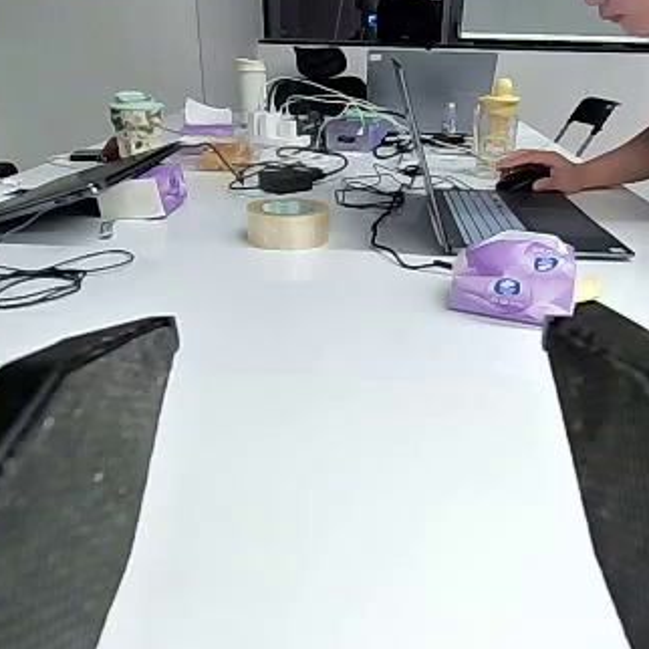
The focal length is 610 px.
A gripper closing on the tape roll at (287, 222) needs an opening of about 101 millimetres.
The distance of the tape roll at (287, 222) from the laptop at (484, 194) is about 384 millimetres.
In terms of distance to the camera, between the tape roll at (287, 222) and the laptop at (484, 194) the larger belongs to the laptop.
